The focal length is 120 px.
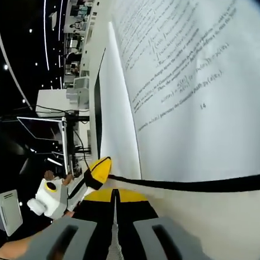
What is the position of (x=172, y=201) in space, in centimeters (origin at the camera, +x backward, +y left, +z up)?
(-8.2, -3.5, -5.5)

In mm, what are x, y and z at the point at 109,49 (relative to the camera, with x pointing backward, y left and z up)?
(-198, 32, 155)

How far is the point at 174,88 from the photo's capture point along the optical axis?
68mm

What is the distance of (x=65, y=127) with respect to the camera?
1.641ft

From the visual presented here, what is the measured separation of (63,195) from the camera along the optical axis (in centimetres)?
20.0

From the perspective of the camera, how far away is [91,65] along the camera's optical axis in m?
0.614

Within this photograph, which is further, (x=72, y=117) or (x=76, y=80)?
(x=76, y=80)

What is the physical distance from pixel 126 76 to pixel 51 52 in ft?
20.079

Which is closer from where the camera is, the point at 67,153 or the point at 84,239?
the point at 84,239

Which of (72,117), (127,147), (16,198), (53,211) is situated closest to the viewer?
(127,147)

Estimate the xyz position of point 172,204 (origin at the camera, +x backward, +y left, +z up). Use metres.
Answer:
(-0.081, -0.036, -0.057)

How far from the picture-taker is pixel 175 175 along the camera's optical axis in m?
0.070

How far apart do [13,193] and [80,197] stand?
10.721 ft

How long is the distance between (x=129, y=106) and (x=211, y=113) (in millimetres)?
95

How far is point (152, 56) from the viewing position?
0.278 ft

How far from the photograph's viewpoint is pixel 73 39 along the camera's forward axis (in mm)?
3959

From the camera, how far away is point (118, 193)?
9.7 cm

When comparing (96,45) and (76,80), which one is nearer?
(96,45)

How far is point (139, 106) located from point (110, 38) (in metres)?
0.180

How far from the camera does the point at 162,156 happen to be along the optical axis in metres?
0.082

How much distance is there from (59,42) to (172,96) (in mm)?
6404

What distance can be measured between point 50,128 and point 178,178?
0.670 meters

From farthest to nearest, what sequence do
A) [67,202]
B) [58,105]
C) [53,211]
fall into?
[58,105] → [67,202] → [53,211]
